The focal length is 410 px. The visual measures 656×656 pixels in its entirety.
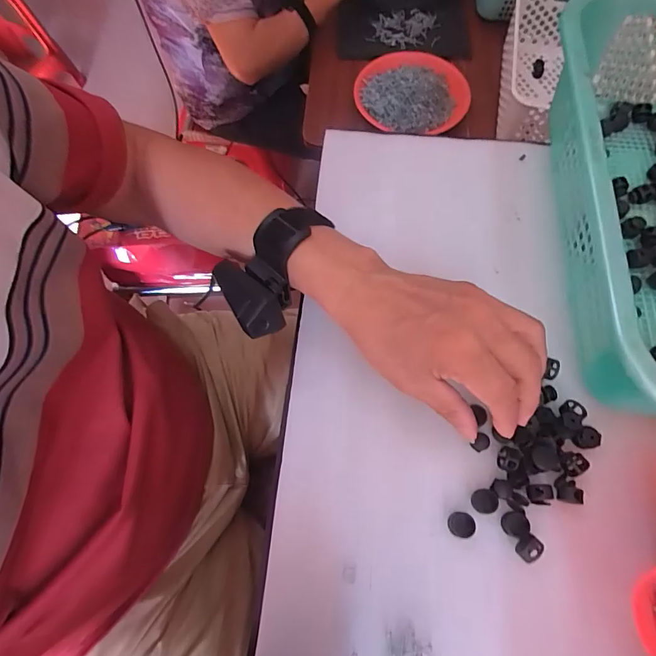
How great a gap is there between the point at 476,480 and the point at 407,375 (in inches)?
4.12

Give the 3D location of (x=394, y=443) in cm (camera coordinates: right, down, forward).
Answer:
(5.1, 8.8, 31.7)

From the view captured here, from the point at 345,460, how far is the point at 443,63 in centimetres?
73.7

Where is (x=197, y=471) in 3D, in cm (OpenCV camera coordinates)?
(-12.9, 14.2, 41.0)

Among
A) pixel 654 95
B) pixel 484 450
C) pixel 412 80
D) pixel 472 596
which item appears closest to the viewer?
pixel 472 596

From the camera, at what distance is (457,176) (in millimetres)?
416

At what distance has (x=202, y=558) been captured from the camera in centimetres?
42.0

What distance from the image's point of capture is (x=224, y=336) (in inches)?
19.81

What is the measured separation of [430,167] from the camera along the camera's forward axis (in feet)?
1.40

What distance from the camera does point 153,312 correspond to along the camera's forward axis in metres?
0.47

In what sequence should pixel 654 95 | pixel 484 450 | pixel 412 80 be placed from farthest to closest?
pixel 412 80 → pixel 654 95 → pixel 484 450

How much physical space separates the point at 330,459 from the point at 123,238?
0.64m

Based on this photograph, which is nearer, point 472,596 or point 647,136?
point 472,596

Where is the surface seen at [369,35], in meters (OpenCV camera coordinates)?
(0.079, -0.551, 0.781)

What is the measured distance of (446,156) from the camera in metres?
0.42

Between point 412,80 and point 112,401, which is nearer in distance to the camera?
point 112,401

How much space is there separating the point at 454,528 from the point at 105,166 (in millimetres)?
352

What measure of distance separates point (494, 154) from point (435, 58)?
17.93 inches

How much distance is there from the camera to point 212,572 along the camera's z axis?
0.41 m

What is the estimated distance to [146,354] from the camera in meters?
0.35

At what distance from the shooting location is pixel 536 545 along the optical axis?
0.28 metres

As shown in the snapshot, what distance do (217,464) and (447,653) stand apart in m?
0.27

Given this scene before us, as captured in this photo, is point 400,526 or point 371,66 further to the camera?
point 371,66
